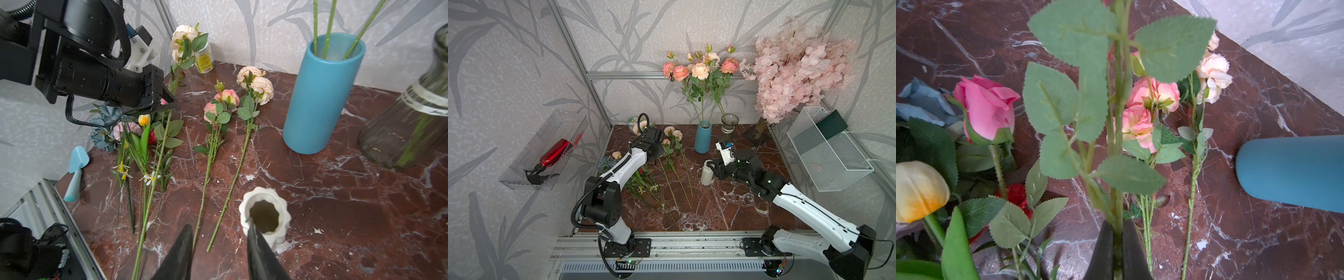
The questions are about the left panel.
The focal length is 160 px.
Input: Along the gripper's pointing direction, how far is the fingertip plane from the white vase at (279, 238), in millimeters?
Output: The axial distance from the jaws to the white vase at (279, 238) is 39 millimeters.
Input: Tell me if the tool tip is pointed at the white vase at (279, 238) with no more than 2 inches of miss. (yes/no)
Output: No.
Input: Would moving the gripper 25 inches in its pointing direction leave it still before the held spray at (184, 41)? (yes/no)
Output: No.
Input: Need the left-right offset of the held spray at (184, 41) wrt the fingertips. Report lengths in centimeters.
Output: The left/right gap between the gripper fingers and the held spray at (184, 41) measures 8.7 centimeters left.
